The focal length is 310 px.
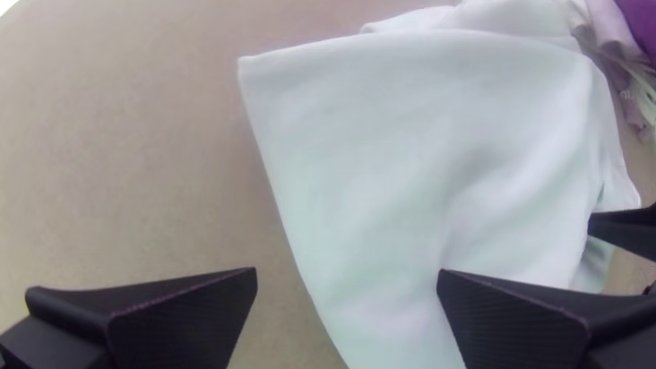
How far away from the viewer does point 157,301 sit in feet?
0.181

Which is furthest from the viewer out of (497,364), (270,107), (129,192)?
(129,192)

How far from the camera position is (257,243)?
0.442 feet

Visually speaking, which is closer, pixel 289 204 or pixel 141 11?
pixel 289 204

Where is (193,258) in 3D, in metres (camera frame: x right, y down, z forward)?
(-0.061, 0.032, 0.126)

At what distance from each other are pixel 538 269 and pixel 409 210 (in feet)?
0.230

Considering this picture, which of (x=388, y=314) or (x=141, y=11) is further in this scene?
(x=141, y=11)

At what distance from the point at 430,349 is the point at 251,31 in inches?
6.75

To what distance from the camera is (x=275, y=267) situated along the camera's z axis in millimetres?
135

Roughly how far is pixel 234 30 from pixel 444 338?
6.89 inches

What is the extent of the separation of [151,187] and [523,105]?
0.173 metres

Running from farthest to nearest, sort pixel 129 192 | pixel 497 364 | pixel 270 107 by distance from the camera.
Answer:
pixel 129 192, pixel 270 107, pixel 497 364

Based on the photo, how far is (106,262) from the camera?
0.114 m

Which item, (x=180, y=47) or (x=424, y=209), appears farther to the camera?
(x=180, y=47)

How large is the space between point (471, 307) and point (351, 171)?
5.9cm

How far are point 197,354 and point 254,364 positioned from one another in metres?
0.070

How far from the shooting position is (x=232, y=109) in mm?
140

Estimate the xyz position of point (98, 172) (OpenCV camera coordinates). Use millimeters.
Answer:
(-111, -7, 118)

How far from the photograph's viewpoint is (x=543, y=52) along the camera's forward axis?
118 millimetres

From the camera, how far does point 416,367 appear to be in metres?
0.100

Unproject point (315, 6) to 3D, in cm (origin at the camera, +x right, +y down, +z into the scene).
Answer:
(-0.8, -10.4, 15.9)

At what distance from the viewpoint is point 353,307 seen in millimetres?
101

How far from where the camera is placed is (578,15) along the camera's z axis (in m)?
0.223
